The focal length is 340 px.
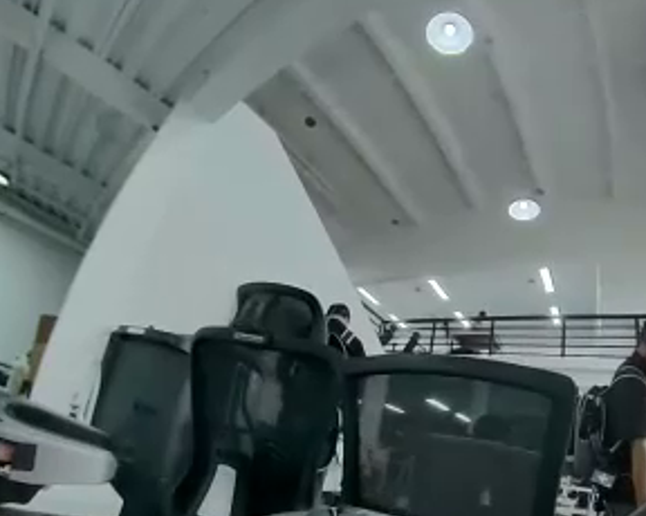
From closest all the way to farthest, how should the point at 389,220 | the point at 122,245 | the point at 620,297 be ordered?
1. the point at 122,245
2. the point at 620,297
3. the point at 389,220

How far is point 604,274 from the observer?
15.393ft

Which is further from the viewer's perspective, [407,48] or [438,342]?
[438,342]

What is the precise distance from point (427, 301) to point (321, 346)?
6.804 m

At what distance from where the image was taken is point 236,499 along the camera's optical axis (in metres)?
0.689

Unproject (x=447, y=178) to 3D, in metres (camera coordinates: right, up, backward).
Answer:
(2.327, 1.570, -6.290)

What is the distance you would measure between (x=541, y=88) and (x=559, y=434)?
5421mm

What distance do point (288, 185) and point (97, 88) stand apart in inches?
75.06

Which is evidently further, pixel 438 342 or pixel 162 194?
pixel 438 342

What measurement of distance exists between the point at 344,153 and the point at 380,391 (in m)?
5.936

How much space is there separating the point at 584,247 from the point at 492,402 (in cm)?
615.7

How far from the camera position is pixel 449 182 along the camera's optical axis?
20.808 ft

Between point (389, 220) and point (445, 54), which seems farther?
point (389, 220)

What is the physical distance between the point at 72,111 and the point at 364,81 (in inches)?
160.77

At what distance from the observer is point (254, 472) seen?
0.752 meters

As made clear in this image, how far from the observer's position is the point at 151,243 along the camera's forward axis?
178.2 cm

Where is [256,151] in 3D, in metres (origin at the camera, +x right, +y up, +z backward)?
(-0.599, 0.981, -3.115)

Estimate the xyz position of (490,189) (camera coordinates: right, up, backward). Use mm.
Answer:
(3122, 1393, -6105)

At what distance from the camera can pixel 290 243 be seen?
3276 mm

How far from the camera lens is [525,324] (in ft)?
17.630

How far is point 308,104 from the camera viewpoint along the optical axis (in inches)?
213.49

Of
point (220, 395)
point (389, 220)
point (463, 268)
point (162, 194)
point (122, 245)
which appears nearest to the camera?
point (220, 395)

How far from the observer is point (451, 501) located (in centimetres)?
51.4
